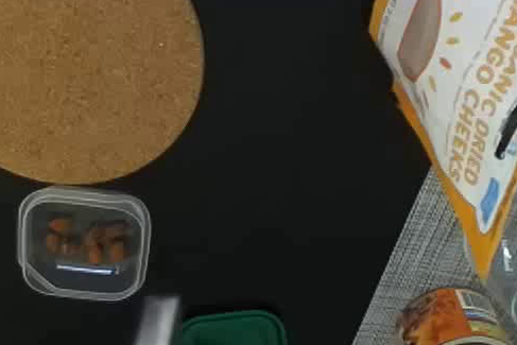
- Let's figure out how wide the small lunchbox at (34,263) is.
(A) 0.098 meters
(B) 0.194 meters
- (A) 0.098 meters
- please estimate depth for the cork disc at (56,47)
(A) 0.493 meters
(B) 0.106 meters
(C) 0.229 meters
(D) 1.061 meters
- (A) 0.493 meters
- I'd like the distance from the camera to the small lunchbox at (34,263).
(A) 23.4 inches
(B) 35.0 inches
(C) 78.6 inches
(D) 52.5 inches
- (A) 23.4 inches
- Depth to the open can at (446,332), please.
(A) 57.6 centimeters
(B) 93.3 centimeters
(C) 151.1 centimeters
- (A) 57.6 centimeters
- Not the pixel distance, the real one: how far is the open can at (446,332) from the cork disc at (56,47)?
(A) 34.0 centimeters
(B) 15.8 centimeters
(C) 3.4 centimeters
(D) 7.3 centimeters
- (A) 34.0 centimeters
